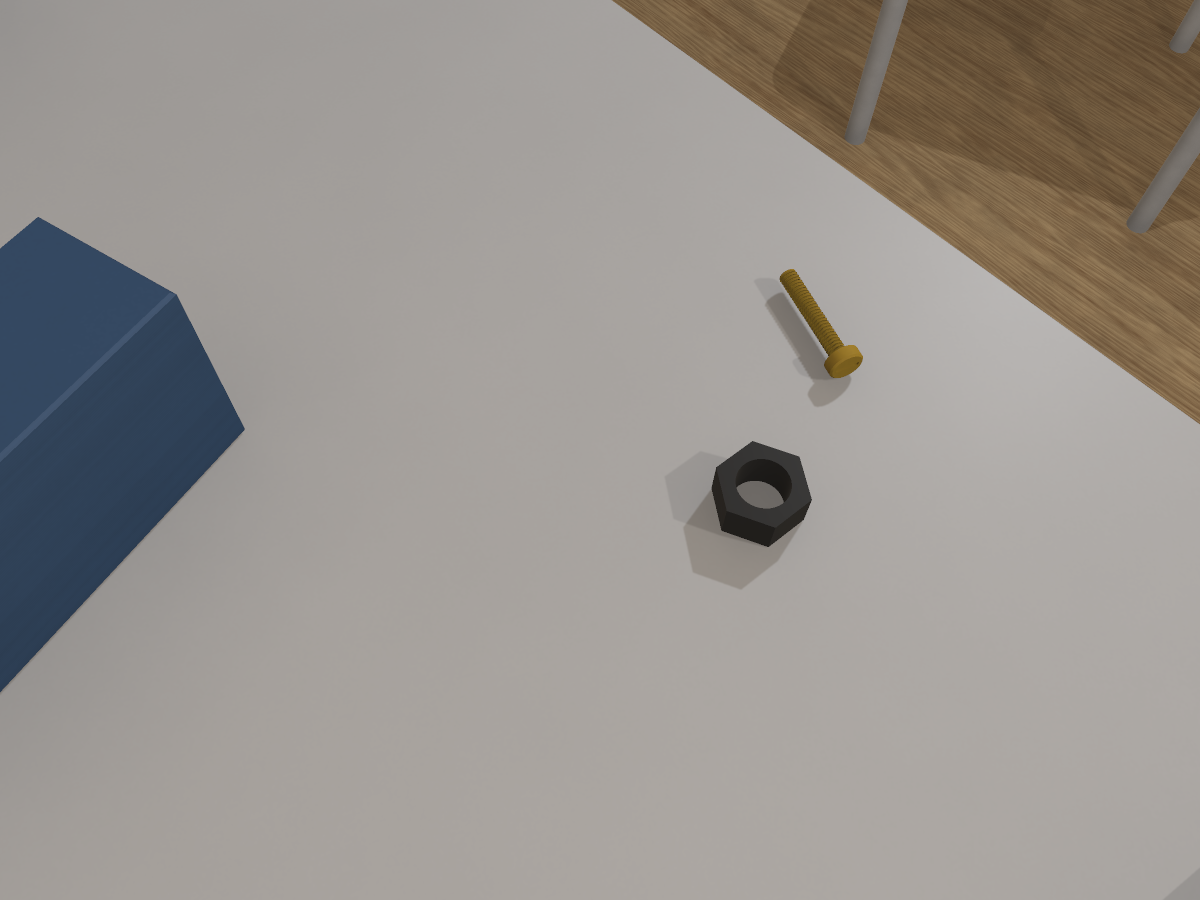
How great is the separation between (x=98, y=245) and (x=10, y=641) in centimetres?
9.6

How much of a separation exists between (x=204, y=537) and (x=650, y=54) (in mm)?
161

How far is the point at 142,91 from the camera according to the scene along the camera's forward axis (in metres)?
0.259

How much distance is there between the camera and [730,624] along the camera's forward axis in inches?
7.56

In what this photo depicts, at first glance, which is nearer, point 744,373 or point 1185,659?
point 1185,659

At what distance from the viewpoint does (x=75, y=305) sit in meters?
0.171

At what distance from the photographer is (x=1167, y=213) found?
54.67 inches

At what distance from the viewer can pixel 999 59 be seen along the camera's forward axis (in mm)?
1535

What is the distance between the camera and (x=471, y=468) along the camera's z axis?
0.207 metres

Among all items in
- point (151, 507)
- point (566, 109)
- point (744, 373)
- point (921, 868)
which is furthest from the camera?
point (566, 109)

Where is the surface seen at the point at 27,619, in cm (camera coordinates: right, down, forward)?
(-9.6, 2.9, 17.9)

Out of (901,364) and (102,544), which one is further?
(901,364)

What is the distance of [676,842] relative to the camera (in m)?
0.173

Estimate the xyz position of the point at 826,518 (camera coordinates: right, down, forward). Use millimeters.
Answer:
(43, 13, 203)

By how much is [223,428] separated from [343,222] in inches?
2.38

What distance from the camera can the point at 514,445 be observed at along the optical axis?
21.0 cm
